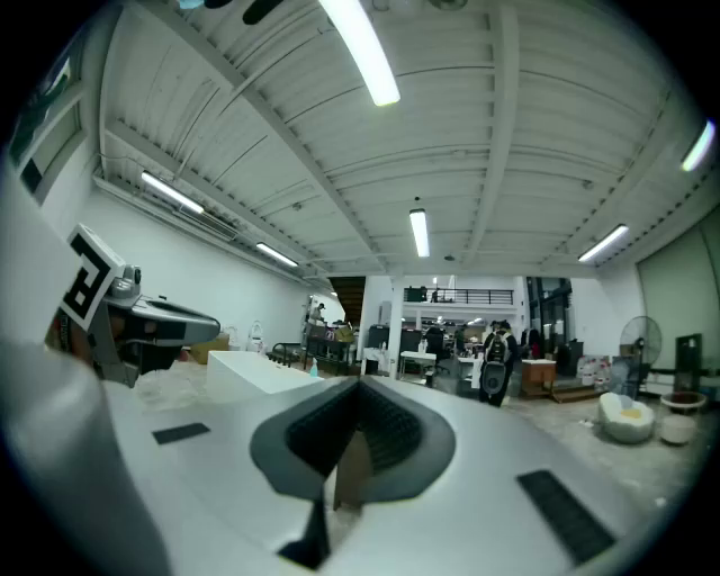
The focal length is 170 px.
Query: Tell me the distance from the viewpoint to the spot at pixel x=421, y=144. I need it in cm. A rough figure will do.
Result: 127 centimeters
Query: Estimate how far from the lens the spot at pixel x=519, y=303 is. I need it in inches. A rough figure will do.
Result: 205 inches
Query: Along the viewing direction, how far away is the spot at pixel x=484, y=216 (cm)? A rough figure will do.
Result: 179 centimeters
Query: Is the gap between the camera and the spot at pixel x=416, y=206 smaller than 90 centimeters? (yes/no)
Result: no
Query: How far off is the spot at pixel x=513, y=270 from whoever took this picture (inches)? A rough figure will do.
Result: 119 inches
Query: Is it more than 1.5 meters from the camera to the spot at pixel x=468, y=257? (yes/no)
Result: yes
